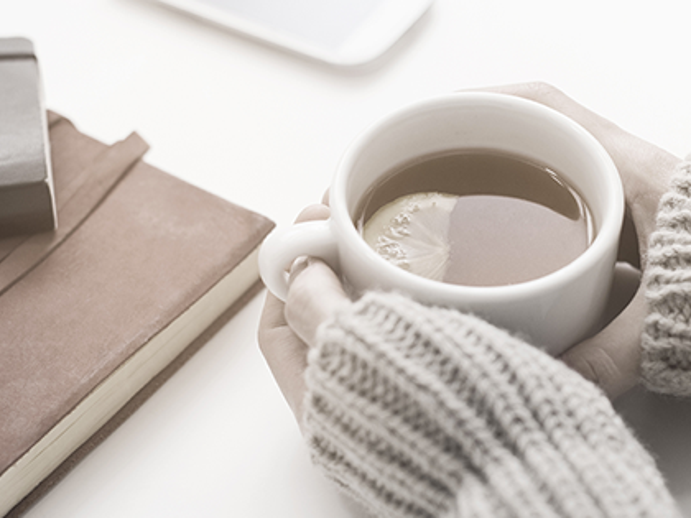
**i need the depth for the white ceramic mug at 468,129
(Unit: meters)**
Its depth is about 0.364 meters.

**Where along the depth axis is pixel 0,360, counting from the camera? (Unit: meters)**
0.393 meters from the camera.

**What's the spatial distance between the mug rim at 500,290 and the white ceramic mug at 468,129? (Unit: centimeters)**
Around 7.7 centimeters.

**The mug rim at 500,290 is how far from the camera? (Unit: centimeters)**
30.9 centimeters from the camera.

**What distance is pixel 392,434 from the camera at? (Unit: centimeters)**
The camera is 30.6 centimeters from pixel 392,434.

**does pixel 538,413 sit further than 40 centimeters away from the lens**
no

